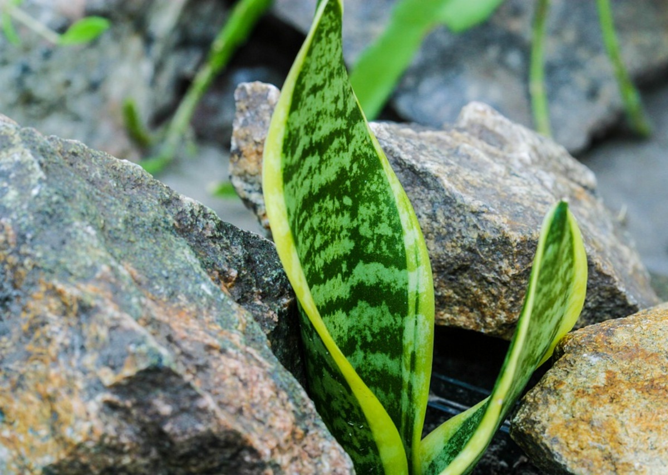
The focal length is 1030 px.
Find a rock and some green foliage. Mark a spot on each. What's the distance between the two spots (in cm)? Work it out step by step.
Rock: pixel (485, 210), depth ≈ 36.1 cm
Green foliage: pixel (84, 30), depth ≈ 51.7 cm
Difference in the image plane ≈ 20.2 cm
Depth difference = 51.7 - 36.1 = 15.6 cm
Total distance = √(difference in the image plane² + depth difference²) = √(20.2² + 15.6²) = 25.5 cm
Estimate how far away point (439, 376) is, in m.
0.404
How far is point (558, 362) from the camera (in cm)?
33.3
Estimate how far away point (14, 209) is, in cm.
29.3
